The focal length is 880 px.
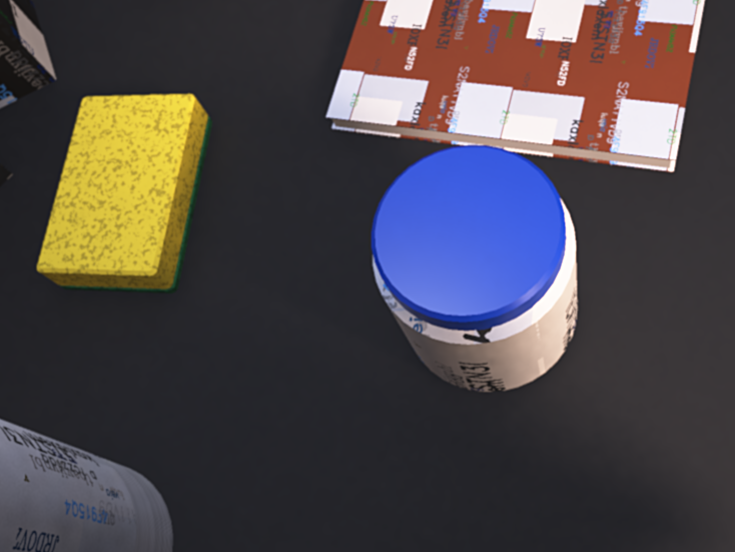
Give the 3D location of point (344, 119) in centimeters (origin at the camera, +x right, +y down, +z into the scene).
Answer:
(-1.3, -8.8, 50.0)

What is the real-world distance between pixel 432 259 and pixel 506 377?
0.083m

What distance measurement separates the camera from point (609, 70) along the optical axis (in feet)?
1.553

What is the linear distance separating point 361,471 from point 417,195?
14.7 cm

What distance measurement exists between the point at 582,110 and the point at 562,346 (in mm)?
132

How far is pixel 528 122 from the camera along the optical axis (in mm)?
472

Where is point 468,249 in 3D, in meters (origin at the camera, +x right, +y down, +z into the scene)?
(0.041, -0.010, 0.356)

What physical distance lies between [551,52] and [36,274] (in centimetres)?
32.4

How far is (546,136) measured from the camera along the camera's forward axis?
46.7cm

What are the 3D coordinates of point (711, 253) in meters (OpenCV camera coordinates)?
(0.170, -0.011, 0.437)

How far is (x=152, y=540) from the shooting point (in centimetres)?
42.3

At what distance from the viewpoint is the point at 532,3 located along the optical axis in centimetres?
50.1

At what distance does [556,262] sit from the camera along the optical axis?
34.7 cm

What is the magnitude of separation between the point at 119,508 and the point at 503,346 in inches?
7.37

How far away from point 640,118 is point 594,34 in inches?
2.32

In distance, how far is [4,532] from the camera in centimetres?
31.5

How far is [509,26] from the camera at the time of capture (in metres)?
0.498

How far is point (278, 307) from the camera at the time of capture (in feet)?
1.574
